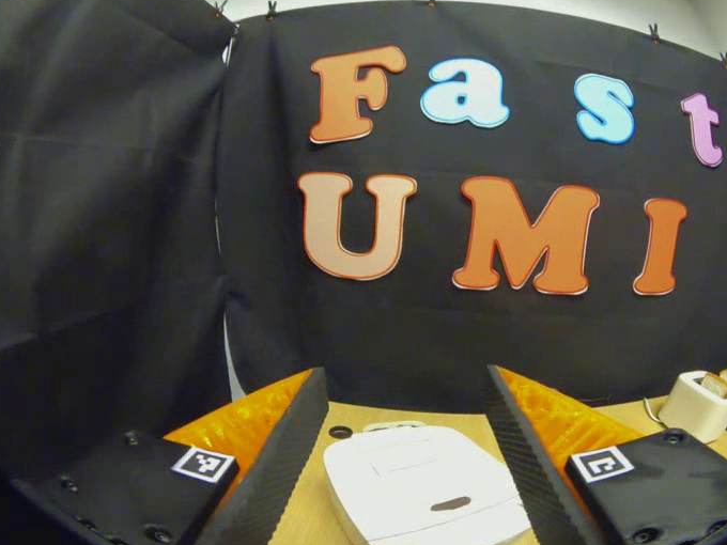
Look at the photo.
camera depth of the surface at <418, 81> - 29.5 inches
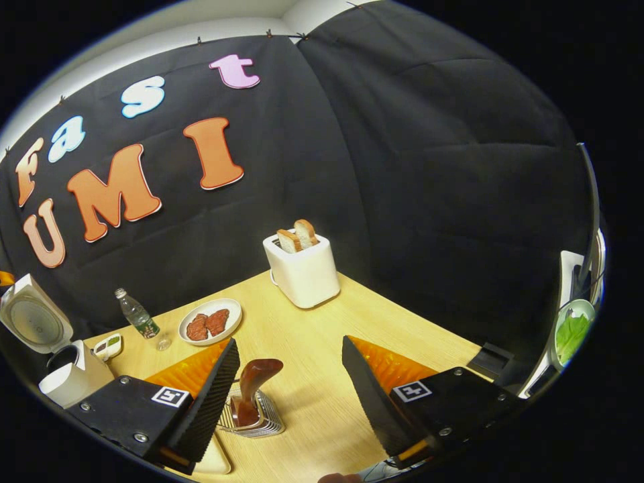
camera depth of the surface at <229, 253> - 29.0 inches
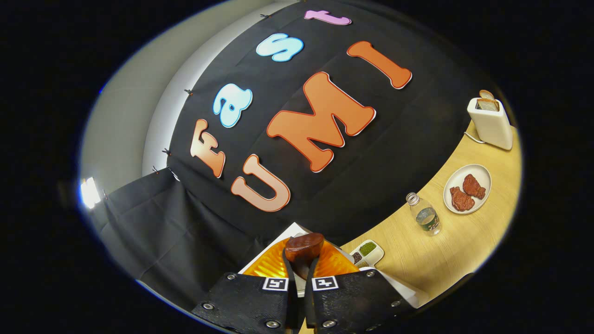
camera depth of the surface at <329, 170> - 23.3 inches
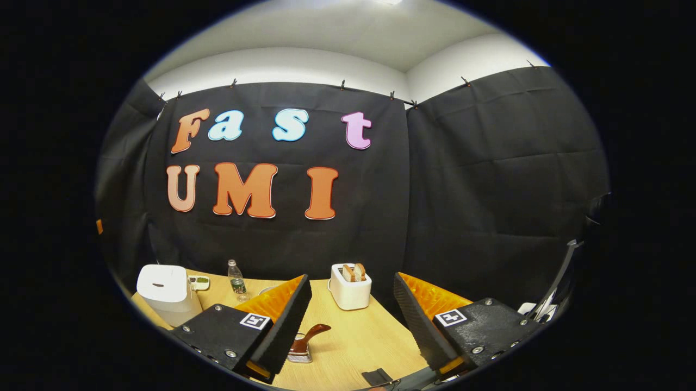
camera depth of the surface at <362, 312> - 20.4 inches
